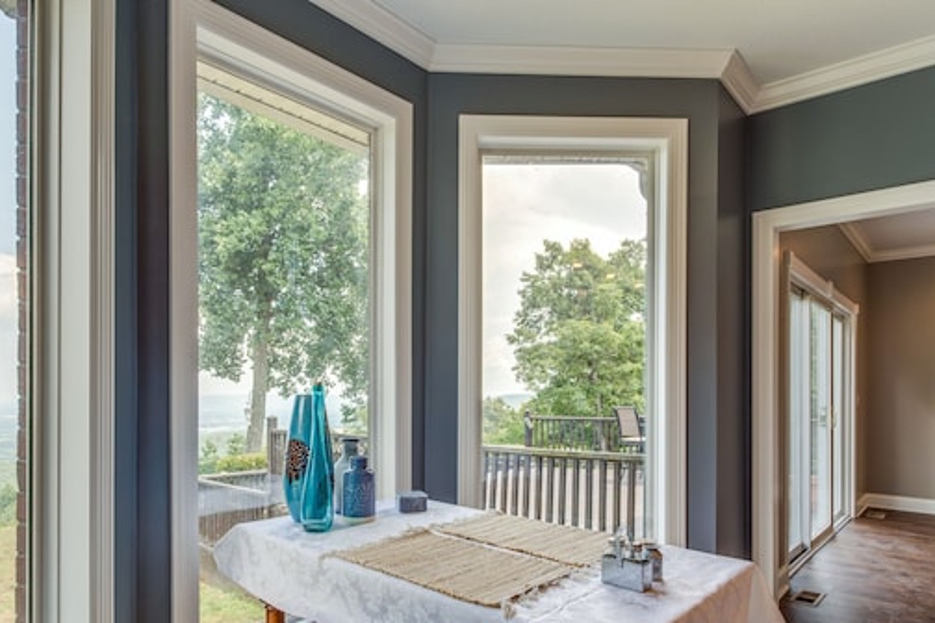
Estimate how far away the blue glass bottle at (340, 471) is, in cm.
174.5
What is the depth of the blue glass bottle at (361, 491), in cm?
172.2
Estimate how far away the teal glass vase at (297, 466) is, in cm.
164.4
